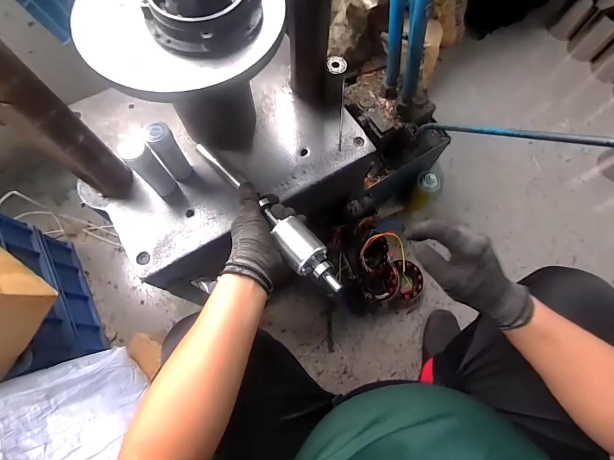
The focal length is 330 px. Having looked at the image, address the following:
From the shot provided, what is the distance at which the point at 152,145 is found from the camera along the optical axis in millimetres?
475

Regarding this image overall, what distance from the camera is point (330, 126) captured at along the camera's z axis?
606 millimetres

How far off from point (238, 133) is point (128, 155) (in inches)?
7.45

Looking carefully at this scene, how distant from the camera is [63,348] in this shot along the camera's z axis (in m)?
0.733

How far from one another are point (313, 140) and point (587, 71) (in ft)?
4.235

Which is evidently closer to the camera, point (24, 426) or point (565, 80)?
point (24, 426)

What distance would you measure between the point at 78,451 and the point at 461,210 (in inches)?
44.21

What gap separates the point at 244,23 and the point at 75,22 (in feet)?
0.694

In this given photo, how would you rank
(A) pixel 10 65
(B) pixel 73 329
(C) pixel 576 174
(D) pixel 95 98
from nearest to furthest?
1. (A) pixel 10 65
2. (D) pixel 95 98
3. (B) pixel 73 329
4. (C) pixel 576 174

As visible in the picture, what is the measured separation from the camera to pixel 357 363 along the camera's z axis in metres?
0.884

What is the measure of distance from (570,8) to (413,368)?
1.422 metres

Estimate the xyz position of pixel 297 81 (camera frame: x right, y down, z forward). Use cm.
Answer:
(-1.8, -27.5, 60.3)

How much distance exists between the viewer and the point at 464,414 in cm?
40.1

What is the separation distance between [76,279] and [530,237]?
1.354 metres

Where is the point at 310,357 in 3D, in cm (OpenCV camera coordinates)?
(0.8, 34.5, 87.7)

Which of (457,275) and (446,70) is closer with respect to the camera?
(457,275)

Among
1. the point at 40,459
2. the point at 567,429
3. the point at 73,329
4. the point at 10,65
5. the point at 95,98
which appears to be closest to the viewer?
the point at 10,65

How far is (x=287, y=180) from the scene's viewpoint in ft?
1.879

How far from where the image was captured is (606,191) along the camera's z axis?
1.107 m

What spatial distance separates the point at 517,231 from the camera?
40.27 inches

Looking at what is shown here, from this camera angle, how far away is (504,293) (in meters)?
0.402

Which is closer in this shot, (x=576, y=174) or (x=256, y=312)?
(x=256, y=312)

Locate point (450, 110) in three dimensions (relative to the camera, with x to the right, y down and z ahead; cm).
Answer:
(56.7, -47.6, 128.9)
